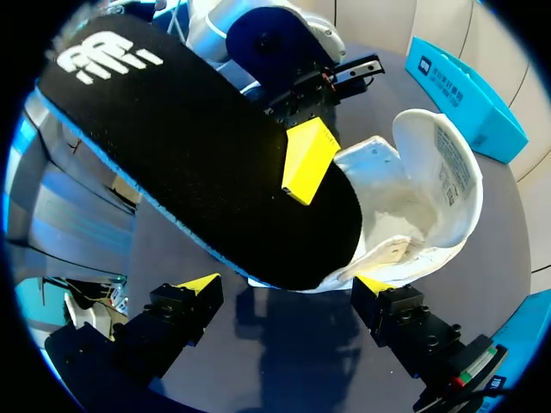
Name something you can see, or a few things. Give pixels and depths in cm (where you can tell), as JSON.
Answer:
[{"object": "insole", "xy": [199, 155], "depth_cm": 5.5}, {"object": "shoe", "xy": [426, 194]}]

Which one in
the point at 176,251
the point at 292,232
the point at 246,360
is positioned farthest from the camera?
the point at 176,251

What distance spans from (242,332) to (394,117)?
0.42 meters

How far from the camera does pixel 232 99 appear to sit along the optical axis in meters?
0.06

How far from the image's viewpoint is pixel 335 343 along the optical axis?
0.512 ft

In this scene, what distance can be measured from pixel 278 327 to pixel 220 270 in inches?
3.68

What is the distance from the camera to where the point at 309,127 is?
0.08 meters

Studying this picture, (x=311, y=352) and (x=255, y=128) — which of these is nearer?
(x=255, y=128)

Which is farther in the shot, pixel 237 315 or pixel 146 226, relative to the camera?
pixel 146 226

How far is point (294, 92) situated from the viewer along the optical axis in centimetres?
11.1

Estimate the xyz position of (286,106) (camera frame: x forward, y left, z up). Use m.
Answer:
(0.111, 0.001, 0.074)

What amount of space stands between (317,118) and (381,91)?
36.6cm

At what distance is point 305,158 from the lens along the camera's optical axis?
0.08 metres

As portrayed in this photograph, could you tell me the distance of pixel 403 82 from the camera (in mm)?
321

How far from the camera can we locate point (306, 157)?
0.08 meters

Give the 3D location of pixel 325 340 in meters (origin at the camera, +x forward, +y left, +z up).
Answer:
(0.159, -0.041, -0.141)

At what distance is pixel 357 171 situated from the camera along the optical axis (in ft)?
0.43
